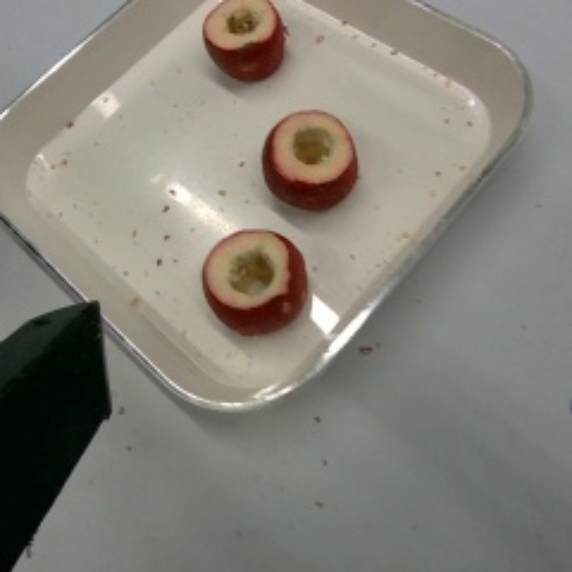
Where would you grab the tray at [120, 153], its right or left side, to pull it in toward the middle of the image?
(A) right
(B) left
A
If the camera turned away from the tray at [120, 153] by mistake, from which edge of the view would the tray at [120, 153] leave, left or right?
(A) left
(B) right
A
